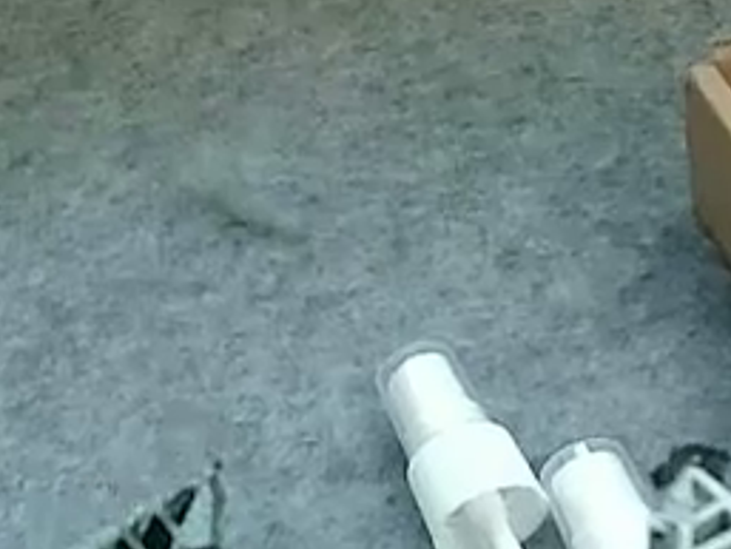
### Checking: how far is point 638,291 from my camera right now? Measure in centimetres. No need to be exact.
approximately 28 centimetres

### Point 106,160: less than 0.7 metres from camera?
yep

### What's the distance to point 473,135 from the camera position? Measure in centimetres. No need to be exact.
approximately 32 centimetres

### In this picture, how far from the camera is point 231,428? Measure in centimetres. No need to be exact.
approximately 28 centimetres

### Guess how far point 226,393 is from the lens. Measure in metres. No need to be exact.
approximately 0.28 metres

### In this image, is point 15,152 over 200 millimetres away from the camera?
yep

